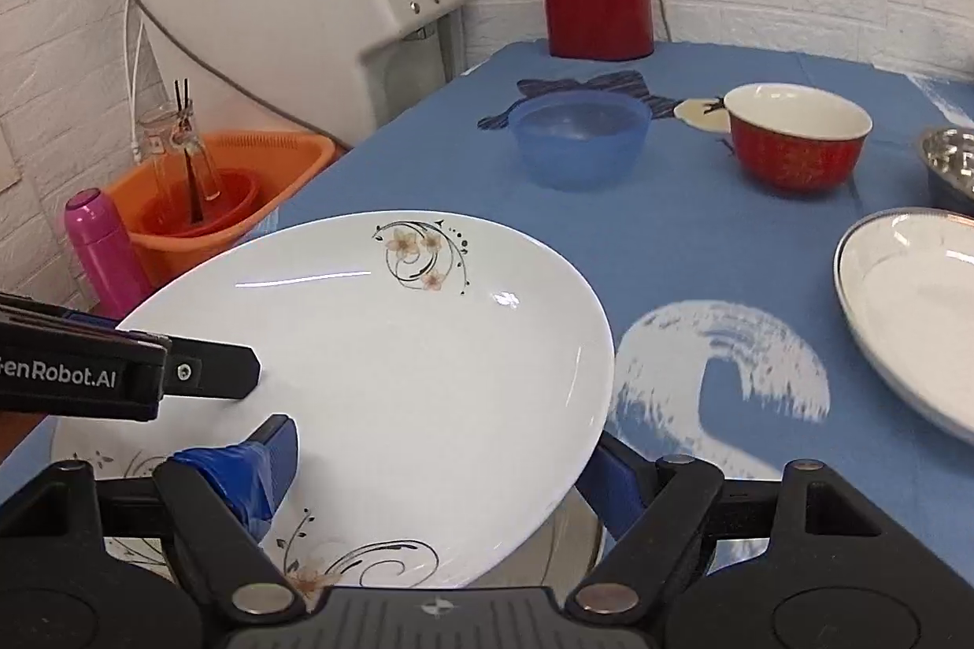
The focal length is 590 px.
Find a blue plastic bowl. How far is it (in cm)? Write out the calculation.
Pixel: (573, 120)
Endpoints: (516, 140), (644, 140)
Apparent size = 644 − 516 = 128 px
True size ≈ 8.6 cm
Depth = focal length × true size ÷ apparent size = 590 × 8.6 ÷ 128 = 39.6 cm
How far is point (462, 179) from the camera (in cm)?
43.1
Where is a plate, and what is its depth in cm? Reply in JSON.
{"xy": [438, 358], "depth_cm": 16.6}
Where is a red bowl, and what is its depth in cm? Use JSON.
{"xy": [796, 138], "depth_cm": 30.2}
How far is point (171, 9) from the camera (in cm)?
74.0
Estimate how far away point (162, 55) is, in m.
0.806
